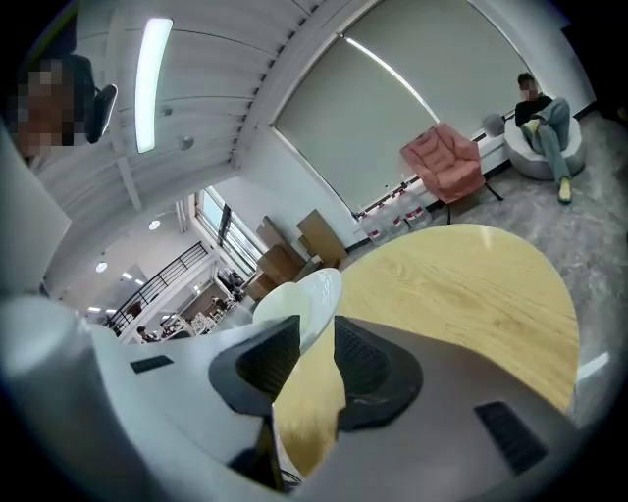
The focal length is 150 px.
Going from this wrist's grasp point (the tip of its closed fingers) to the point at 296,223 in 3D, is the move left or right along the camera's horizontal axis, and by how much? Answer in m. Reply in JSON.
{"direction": "left", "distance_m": 0.312}

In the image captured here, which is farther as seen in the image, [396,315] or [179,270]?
[179,270]

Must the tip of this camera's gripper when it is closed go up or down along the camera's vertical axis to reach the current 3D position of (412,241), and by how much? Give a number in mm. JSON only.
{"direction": "up", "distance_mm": 66}

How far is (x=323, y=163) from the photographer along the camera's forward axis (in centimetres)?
202.8

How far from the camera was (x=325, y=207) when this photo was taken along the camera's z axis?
7.425 feet

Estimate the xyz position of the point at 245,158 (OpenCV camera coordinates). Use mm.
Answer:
(-1264, -1634, 2377)

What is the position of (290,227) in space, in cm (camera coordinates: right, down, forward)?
(-45.0, -36.1, 285.0)

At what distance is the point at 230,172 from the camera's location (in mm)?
2460

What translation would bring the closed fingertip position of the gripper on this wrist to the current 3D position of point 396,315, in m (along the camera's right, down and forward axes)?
(0.156, 0.071, 0.127)

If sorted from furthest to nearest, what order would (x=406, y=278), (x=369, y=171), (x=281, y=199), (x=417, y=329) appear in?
(x=281, y=199), (x=369, y=171), (x=406, y=278), (x=417, y=329)

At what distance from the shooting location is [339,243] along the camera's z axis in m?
2.452

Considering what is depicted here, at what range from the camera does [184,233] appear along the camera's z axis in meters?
5.479

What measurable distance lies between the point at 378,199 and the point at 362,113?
1127 mm

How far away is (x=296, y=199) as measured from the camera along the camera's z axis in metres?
2.424

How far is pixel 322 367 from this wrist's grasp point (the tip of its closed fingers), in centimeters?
22.5

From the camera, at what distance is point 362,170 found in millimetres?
1804

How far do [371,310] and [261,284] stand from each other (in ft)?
9.225

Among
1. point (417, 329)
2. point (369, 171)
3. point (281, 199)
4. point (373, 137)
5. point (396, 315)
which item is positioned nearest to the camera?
point (417, 329)

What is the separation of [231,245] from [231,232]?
0.647m

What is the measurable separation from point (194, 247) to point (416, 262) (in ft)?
25.498

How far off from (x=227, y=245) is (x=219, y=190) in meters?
2.630

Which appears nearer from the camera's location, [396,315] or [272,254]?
[396,315]

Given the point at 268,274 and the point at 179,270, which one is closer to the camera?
the point at 268,274

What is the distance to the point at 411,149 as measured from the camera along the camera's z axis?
1.282 m

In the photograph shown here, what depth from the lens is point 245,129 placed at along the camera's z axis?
6.353 ft

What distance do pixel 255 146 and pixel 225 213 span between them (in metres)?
2.751

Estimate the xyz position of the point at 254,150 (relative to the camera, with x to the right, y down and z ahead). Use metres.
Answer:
(-1.028, -1.663, 2.211)
